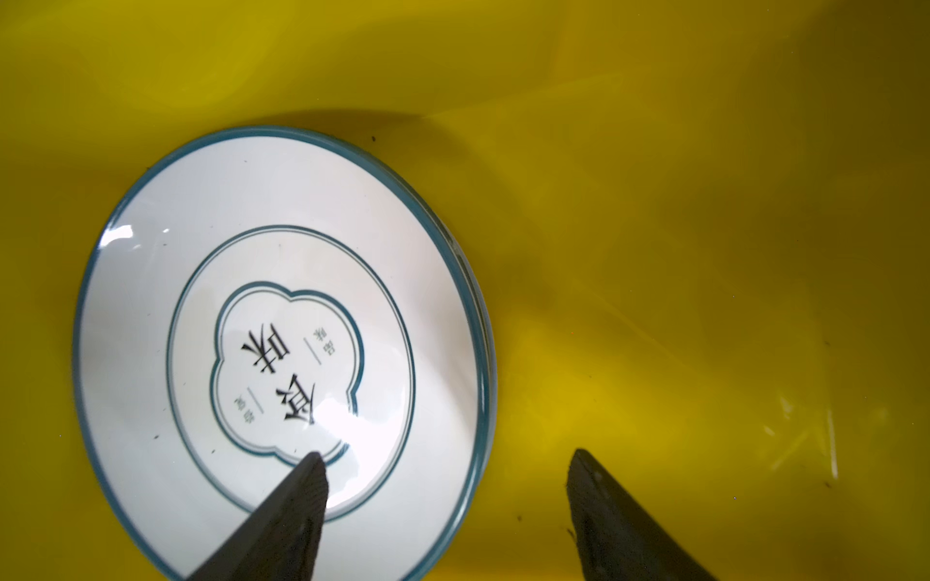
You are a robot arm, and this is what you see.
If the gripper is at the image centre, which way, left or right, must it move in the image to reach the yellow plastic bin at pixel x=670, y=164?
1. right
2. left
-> 1
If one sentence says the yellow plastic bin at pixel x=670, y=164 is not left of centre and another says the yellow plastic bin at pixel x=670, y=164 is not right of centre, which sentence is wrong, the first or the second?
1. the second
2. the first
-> 1
